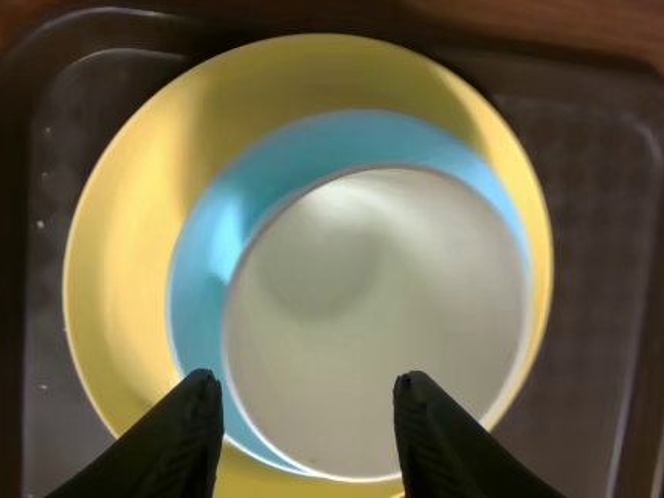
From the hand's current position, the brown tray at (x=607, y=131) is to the right.
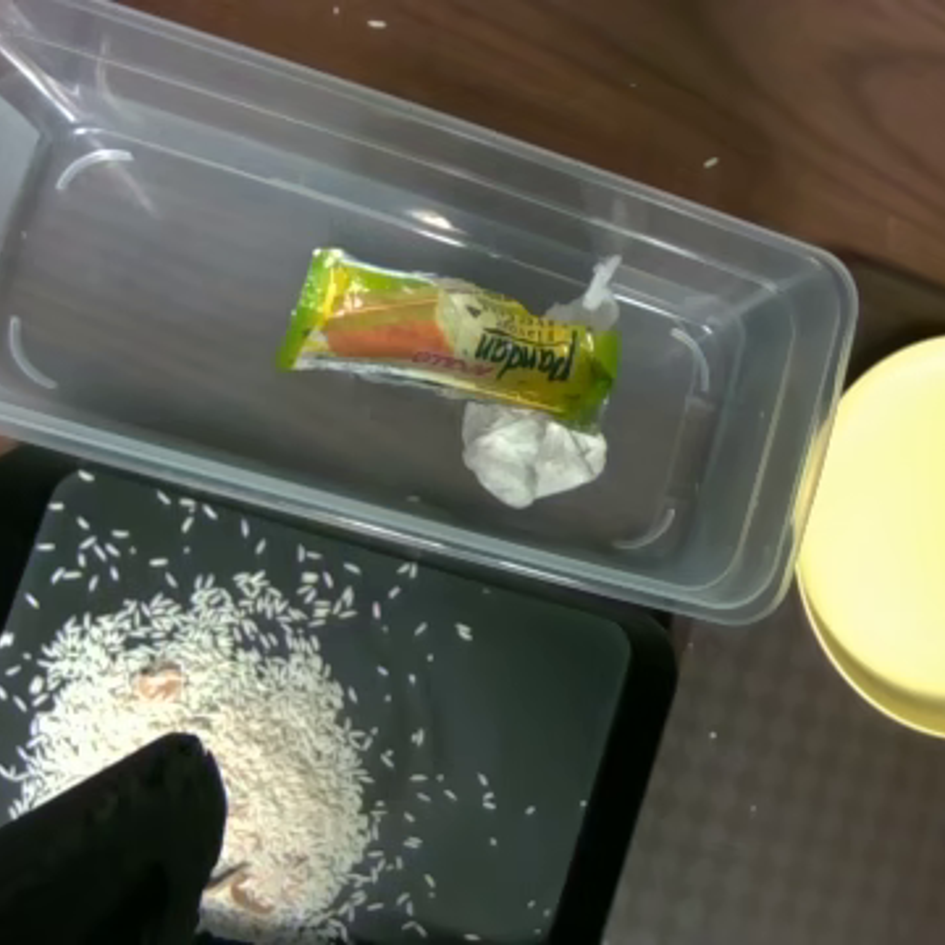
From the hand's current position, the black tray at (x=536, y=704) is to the left.
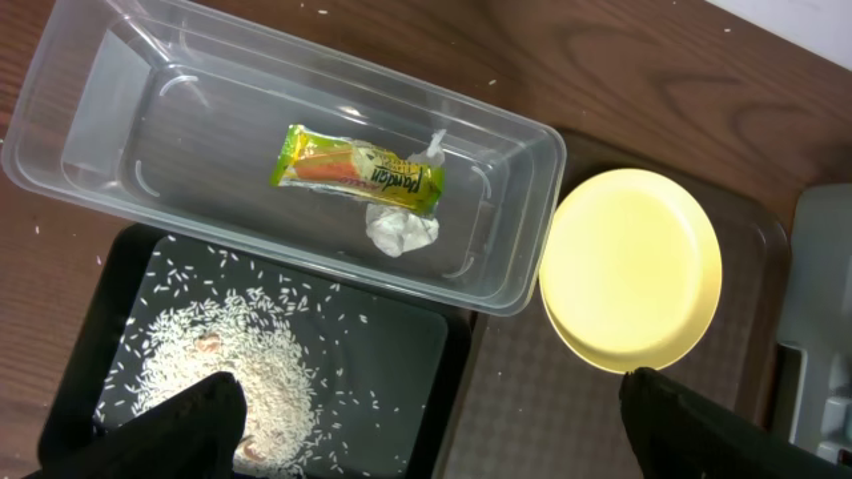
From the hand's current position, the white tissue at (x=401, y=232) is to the left.
